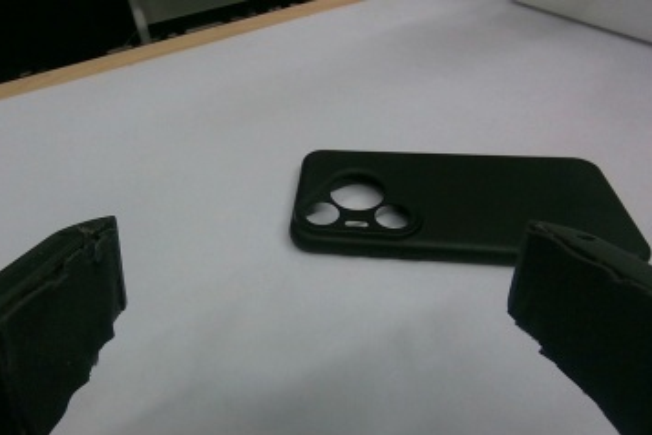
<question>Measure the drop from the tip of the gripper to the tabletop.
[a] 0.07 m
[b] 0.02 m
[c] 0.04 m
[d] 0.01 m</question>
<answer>a</answer>
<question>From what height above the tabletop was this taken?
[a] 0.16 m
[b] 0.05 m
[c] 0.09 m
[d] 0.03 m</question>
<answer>a</answer>
